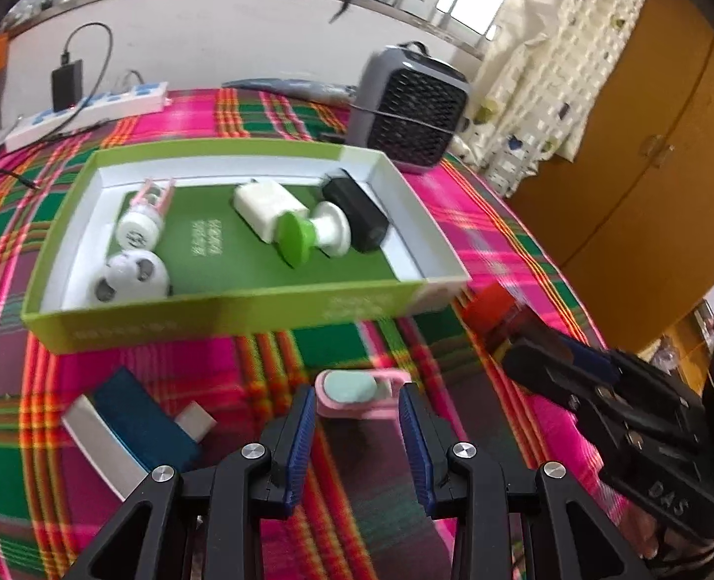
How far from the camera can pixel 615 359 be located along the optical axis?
0.391 feet

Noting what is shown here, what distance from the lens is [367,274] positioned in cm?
19.7

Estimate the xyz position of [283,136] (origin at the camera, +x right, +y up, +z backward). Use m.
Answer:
(-0.074, 0.159, -0.279)

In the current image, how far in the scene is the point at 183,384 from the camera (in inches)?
4.62

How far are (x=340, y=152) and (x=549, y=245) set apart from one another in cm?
93.9

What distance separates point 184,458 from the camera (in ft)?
0.286

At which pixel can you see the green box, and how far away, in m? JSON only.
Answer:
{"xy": [237, 314], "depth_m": 0.127}

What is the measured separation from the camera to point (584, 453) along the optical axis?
0.162 meters

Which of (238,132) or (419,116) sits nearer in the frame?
(419,116)

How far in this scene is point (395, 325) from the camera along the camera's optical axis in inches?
7.08

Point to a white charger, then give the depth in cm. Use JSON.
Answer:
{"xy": [267, 210], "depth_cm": 17.5}

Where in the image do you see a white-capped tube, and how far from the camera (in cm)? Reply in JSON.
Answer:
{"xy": [140, 225], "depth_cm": 13.3}

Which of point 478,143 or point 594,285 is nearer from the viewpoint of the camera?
point 478,143

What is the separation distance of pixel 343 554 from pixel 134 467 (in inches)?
3.66

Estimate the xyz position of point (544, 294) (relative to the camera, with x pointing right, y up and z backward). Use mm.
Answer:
(189, -2, -268)

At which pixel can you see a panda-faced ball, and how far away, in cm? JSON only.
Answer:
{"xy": [130, 274], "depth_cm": 11.7}

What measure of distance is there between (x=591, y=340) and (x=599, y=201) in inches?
29.87

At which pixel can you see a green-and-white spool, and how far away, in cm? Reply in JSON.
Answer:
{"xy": [311, 232], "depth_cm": 16.6}

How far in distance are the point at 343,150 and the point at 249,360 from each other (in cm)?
18.4

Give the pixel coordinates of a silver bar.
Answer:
(98, 443)

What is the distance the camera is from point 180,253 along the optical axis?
15.9 cm

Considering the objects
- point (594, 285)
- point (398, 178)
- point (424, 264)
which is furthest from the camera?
point (594, 285)

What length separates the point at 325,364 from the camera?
149 mm
